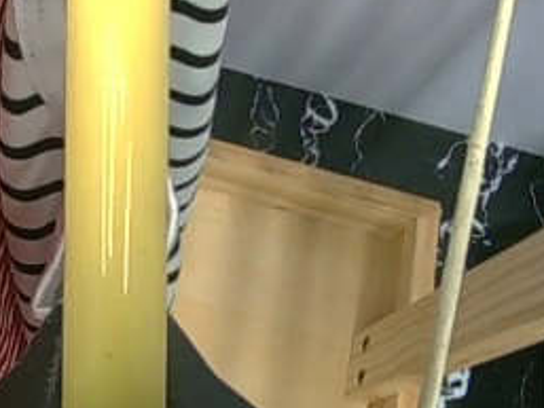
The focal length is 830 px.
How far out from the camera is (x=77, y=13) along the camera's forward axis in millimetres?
87

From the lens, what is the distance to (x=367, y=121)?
688mm

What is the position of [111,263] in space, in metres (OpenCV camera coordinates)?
(-0.017, 0.006, 0.086)

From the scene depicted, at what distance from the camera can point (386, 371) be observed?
0.544 meters

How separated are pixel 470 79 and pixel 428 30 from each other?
65mm

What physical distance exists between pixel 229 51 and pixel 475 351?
31.0cm

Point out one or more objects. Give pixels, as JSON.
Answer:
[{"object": "yellow hanger", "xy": [119, 83]}]

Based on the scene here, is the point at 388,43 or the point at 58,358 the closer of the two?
the point at 58,358

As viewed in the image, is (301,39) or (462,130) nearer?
(301,39)

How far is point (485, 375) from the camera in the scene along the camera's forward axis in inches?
24.81

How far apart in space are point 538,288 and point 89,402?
0.352 m

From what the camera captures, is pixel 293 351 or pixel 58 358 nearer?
pixel 58 358

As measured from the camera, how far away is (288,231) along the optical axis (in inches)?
24.25

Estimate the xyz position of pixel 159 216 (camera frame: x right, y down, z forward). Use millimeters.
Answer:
(-12, 1, 89)

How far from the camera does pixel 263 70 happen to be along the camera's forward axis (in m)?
0.672

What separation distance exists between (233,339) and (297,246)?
0.285 feet

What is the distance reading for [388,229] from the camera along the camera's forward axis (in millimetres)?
623

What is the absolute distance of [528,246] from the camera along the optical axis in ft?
1.404
